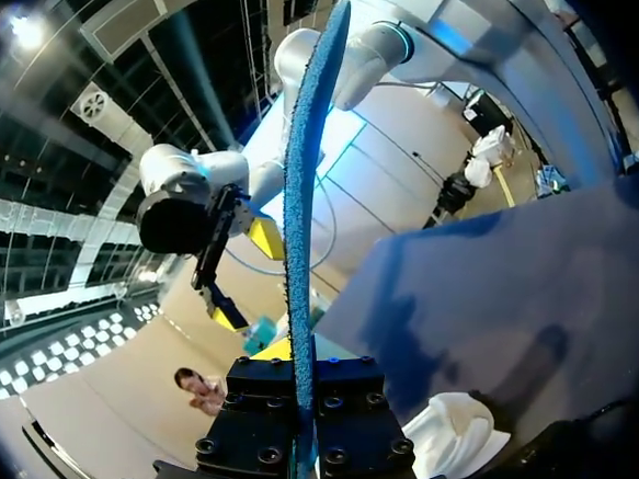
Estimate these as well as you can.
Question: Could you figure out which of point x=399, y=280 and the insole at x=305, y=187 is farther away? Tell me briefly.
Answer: point x=399, y=280

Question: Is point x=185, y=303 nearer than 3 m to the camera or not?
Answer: Yes

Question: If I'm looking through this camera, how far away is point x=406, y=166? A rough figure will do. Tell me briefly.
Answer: Its depth is about 2.3 m.

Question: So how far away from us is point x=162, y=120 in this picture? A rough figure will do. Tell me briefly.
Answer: Depth: 3.9 m.

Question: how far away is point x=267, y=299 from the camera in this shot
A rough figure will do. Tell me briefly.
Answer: Its depth is about 2.2 m.

